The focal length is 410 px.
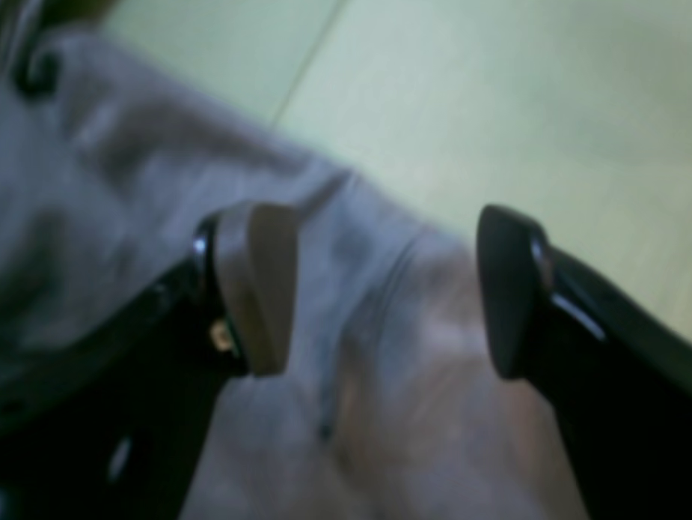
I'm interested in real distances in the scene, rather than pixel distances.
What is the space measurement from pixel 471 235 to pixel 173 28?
0.588 ft

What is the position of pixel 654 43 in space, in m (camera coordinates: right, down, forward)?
(0.136, -0.095, 0.168)

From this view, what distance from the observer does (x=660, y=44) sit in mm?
167

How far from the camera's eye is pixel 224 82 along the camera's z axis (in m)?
0.206

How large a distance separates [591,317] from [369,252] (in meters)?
0.119

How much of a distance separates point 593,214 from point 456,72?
0.088 metres

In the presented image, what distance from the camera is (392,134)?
187mm

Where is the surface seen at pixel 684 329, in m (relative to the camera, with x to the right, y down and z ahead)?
(0.138, 0.028, 0.153)

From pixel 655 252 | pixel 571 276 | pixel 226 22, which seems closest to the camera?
pixel 571 276

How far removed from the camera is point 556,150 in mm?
171

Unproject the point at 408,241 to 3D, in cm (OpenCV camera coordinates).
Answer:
(2.7, -0.8, 17.6)

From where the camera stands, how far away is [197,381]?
0.275ft

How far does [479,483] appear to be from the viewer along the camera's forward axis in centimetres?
16.3

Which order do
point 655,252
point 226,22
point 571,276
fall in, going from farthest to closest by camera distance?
point 226,22, point 655,252, point 571,276

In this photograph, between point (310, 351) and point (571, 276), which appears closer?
point (571, 276)

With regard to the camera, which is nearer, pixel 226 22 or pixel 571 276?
pixel 571 276

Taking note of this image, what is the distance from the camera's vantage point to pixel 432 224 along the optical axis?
17.7 centimetres

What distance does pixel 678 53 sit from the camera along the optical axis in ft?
0.542

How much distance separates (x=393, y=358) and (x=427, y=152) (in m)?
0.092

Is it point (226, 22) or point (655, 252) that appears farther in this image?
point (226, 22)

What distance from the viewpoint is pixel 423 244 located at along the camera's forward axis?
0.574ft

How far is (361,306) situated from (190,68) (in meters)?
0.144

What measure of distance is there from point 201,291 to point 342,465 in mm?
124
